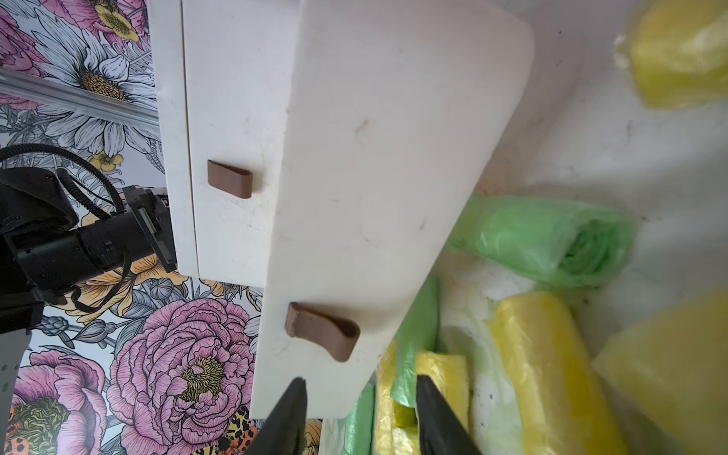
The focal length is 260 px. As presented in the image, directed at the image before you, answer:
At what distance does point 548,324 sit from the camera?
0.367ft

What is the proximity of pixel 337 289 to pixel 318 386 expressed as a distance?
0.082 metres

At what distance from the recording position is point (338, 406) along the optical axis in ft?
0.589

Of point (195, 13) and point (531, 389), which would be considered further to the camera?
point (195, 13)

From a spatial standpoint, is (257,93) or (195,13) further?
(257,93)

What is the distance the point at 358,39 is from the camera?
7.6 centimetres

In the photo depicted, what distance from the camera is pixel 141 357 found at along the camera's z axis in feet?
1.892

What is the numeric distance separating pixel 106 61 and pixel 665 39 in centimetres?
89.3

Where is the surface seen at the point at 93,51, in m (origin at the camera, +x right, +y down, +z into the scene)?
(-0.592, -0.359, 0.573)

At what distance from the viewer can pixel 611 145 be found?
12.4 centimetres

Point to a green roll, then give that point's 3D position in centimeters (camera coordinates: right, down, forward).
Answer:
[548, 241], at (7.6, 0.6, 10.8)

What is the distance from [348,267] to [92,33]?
31.04 inches

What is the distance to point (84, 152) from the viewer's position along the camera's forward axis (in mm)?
669

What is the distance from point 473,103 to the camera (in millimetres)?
86

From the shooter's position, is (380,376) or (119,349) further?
(119,349)

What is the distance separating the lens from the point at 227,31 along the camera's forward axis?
190mm

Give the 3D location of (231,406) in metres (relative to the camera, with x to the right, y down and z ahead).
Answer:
(-0.317, 0.400, 0.598)
